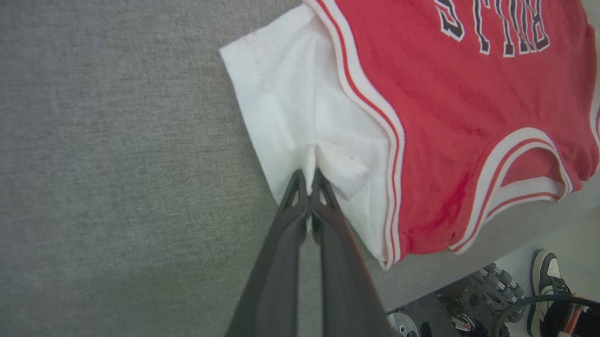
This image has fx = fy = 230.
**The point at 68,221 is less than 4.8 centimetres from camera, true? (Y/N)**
N

